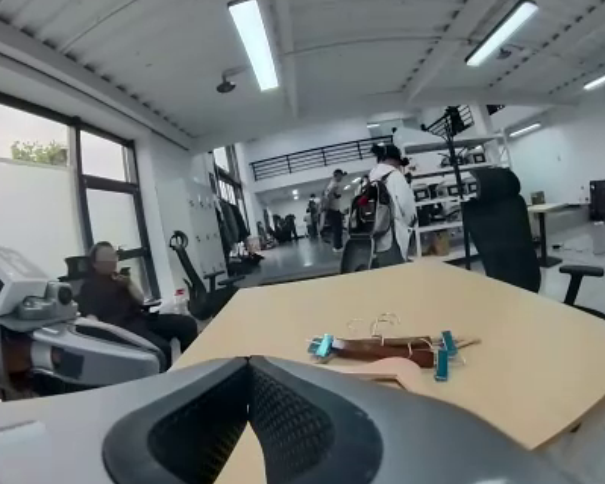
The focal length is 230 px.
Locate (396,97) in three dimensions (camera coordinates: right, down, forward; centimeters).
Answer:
(169.7, -241.8, 357.7)

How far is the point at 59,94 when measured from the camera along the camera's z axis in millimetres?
1081

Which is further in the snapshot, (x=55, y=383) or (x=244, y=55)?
(x=244, y=55)

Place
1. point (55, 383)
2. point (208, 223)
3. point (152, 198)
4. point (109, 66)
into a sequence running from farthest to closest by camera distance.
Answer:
point (208, 223), point (152, 198), point (109, 66), point (55, 383)

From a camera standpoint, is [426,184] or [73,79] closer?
[73,79]

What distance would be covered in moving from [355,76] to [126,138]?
3289 mm

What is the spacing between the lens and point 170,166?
9.425ft

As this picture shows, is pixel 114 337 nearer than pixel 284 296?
Yes

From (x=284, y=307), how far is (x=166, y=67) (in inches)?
101.72

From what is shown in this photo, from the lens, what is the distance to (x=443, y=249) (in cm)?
334.4

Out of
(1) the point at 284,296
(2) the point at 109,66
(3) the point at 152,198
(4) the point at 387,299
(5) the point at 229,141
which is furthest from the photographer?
(5) the point at 229,141

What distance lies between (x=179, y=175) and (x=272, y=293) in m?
3.01

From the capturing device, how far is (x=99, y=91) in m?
1.42

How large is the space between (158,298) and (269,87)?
287.6 centimetres

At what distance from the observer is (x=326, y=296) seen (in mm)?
878

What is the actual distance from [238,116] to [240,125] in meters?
0.27

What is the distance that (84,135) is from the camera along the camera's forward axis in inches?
64.09

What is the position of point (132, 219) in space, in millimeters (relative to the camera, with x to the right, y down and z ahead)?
(-2076, -293, 2330)

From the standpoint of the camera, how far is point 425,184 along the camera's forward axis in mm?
3368

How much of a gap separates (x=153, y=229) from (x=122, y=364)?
291.2 centimetres

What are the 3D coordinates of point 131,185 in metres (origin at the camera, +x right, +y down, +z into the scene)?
(-2.107, -0.728, 2.312)

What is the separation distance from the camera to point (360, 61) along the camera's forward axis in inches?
101.39

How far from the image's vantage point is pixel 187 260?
1.72 meters
